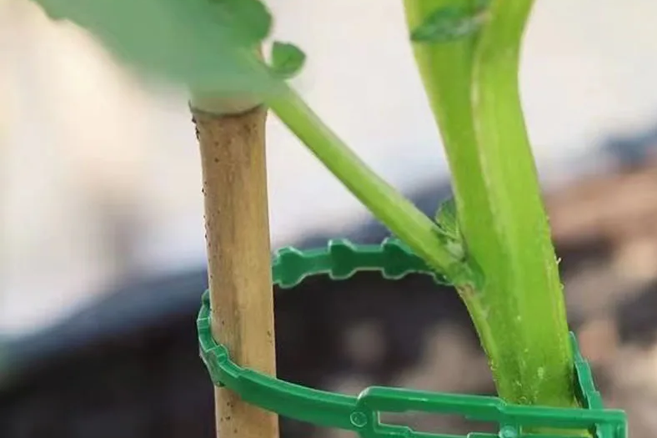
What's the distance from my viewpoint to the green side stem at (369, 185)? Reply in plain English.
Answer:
Its depth is about 287 mm.
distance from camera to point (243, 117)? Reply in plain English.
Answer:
It's 299 mm away.
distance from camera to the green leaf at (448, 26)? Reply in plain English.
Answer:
Approximately 269 mm.
